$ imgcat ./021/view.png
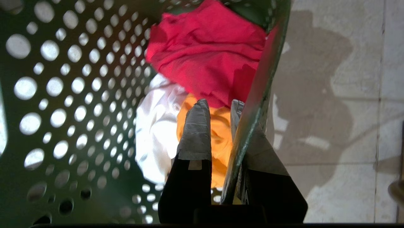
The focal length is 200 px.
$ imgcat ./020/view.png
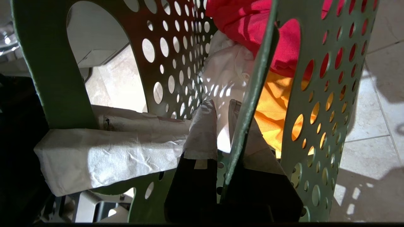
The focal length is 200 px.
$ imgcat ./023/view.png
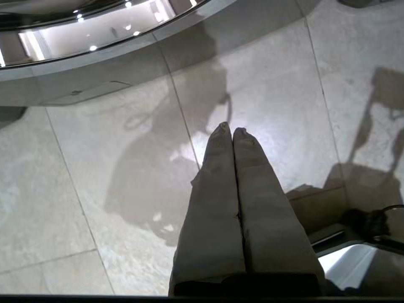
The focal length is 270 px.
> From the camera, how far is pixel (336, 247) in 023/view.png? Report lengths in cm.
Around 46.4cm.
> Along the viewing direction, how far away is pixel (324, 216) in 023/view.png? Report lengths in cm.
Around 68.5cm.
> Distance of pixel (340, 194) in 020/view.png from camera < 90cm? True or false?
True.
